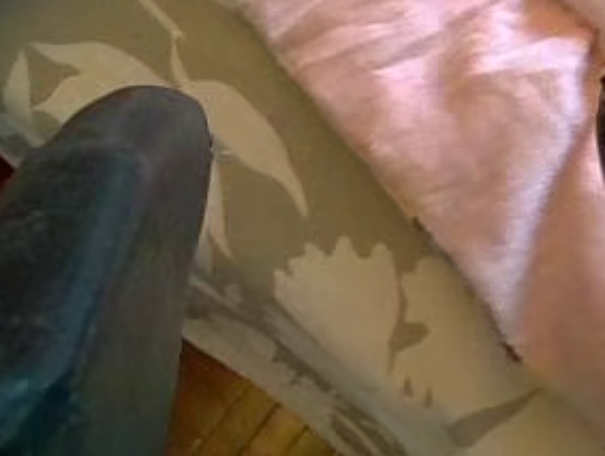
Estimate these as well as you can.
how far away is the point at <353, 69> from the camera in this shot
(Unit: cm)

16.8

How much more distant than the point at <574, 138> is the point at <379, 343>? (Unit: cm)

4.5

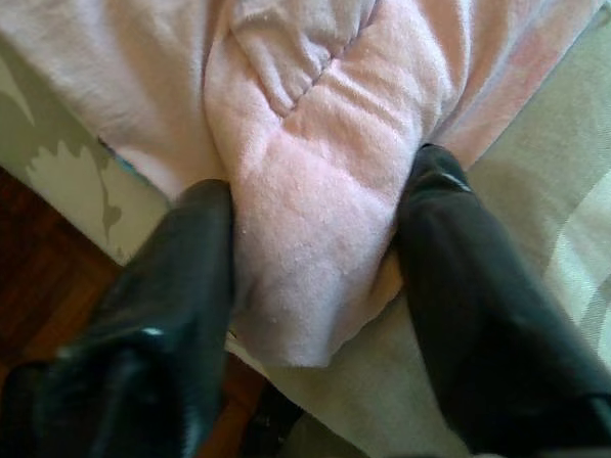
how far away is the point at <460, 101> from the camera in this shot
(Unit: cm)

9.5

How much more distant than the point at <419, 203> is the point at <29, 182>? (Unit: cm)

4.6

